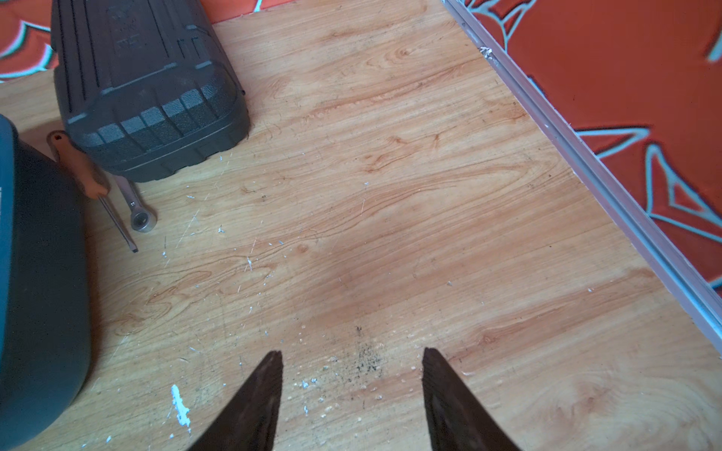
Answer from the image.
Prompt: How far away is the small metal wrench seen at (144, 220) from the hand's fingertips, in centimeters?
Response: About 25.1 centimeters.

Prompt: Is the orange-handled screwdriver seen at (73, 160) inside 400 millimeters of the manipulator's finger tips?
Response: Yes.

